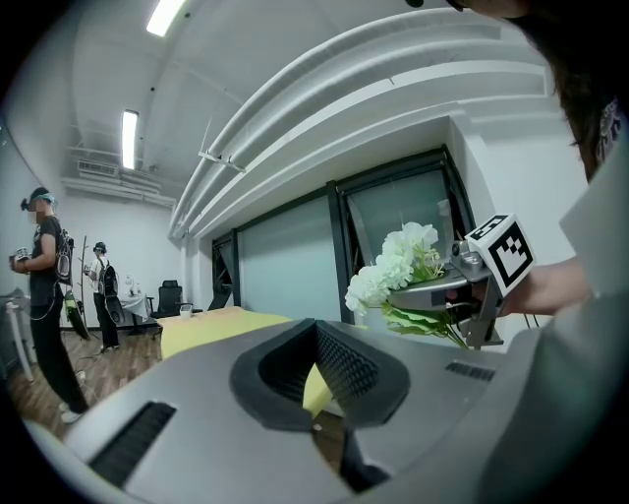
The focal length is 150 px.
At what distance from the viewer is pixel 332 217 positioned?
44.94 inches

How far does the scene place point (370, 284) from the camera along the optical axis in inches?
8.00

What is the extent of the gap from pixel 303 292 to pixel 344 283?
541 millimetres

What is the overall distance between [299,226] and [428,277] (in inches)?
55.29

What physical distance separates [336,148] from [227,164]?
2.894 feet

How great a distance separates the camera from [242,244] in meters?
2.112

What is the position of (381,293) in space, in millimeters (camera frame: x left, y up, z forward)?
(-93, -60, 191)

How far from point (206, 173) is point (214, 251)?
77.49 inches

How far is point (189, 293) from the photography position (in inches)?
102.43

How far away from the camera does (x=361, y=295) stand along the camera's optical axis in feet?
0.707

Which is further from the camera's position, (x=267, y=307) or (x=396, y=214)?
(x=267, y=307)

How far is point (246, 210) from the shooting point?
61.48 inches

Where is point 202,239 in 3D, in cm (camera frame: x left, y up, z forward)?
(217.4, 21.7, 248.7)

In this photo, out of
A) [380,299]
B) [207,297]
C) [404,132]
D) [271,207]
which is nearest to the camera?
[380,299]

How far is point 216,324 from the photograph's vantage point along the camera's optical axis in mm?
916

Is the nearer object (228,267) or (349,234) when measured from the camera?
(349,234)

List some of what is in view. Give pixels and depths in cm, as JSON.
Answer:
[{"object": "flowers", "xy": [399, 271], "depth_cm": 17.7}]

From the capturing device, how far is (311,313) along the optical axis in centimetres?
137.5
